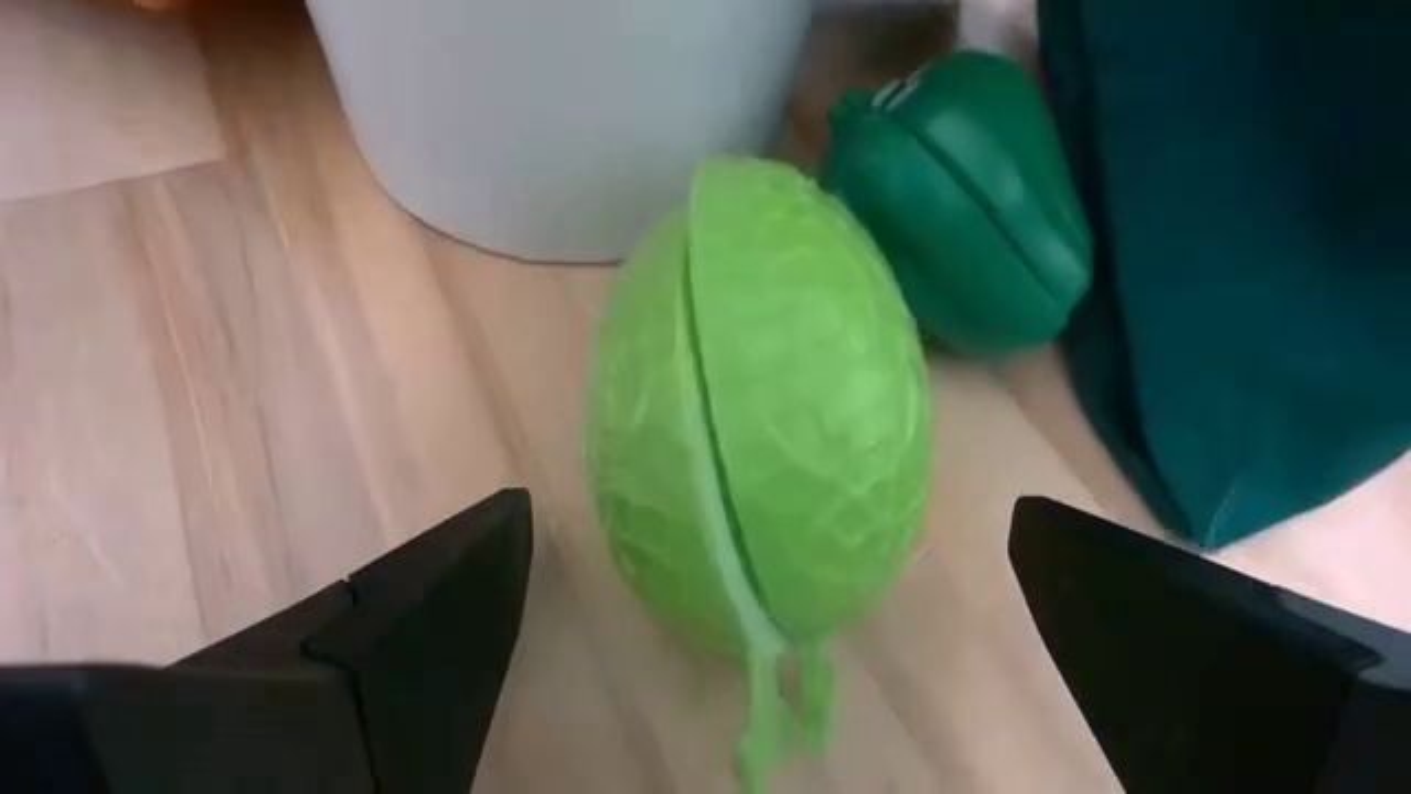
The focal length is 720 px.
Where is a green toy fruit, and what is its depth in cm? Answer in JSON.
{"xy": [761, 404], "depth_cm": 8.9}
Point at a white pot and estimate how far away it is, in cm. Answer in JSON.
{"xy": [541, 109], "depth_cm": 11.4}
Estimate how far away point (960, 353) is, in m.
0.15
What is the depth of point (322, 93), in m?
0.16
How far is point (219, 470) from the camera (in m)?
0.12
